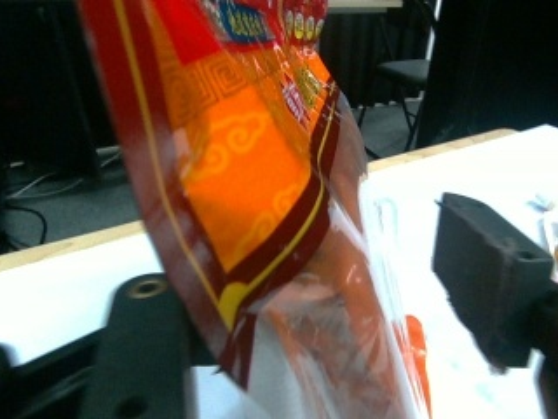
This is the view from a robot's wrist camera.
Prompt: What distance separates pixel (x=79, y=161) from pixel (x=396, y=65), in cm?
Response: 147 cm

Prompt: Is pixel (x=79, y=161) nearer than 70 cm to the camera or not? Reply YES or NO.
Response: NO

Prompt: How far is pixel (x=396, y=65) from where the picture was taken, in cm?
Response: 181 cm

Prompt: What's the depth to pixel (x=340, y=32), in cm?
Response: 220 cm

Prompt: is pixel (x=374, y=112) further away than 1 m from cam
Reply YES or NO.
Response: YES

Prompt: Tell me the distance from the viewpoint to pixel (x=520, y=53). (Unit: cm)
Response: 119 cm

